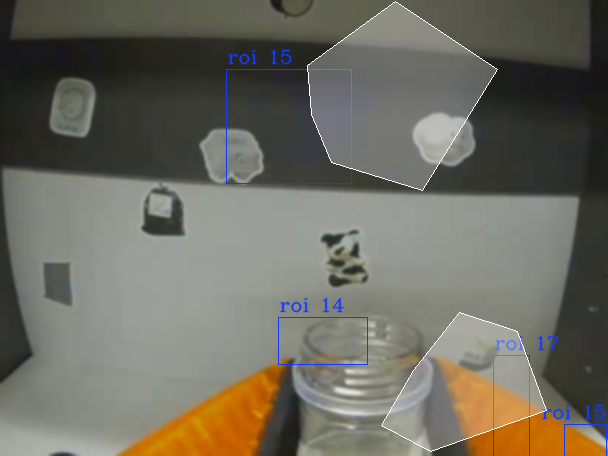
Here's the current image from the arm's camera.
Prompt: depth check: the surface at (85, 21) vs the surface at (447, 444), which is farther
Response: surface at (85, 21)

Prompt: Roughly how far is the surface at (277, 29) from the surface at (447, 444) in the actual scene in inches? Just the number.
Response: 11.5

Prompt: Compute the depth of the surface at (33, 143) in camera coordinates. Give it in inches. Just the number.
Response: 12.9

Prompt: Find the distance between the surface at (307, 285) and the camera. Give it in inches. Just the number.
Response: 13.8

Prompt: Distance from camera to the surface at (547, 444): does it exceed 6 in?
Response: No

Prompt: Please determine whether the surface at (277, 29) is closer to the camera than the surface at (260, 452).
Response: No

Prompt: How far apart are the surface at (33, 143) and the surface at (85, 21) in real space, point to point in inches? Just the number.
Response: 4.5

